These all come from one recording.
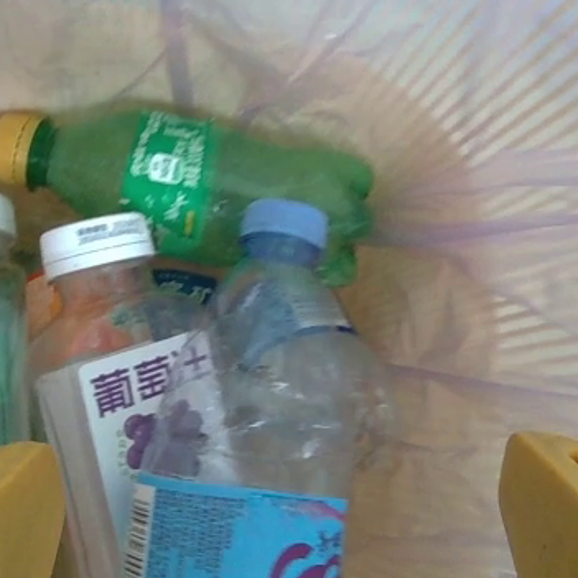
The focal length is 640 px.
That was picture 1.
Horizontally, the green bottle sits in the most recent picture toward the left.
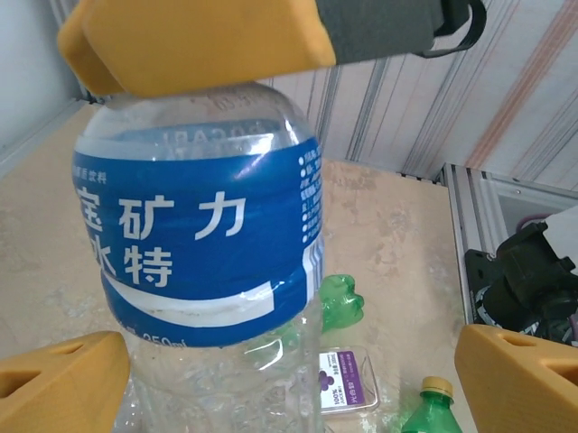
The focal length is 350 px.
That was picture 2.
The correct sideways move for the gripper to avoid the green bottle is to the left.
